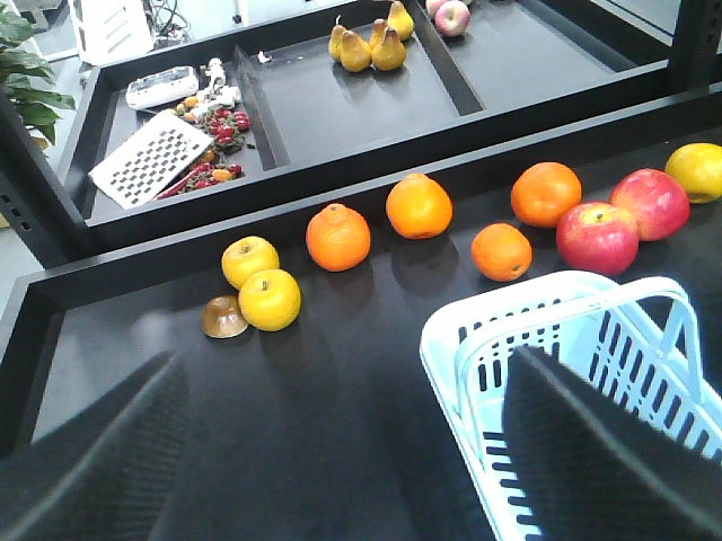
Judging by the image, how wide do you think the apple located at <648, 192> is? around 0.089m
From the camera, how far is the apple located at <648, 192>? around 0.687m
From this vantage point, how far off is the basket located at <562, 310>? around 0.386m
